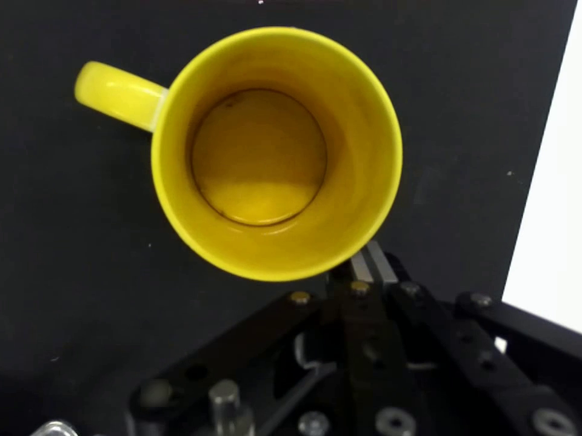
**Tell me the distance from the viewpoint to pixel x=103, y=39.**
Approximately 20.1 cm.

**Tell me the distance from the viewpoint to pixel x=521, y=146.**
Approximately 27.2 cm.

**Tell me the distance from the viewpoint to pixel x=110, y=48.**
Approximately 20.3 cm.

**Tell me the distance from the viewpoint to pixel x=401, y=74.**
Approximately 24.1 cm.

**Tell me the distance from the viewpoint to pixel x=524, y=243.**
Approximately 29.0 cm.

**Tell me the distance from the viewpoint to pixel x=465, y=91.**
Approximately 25.4 cm.

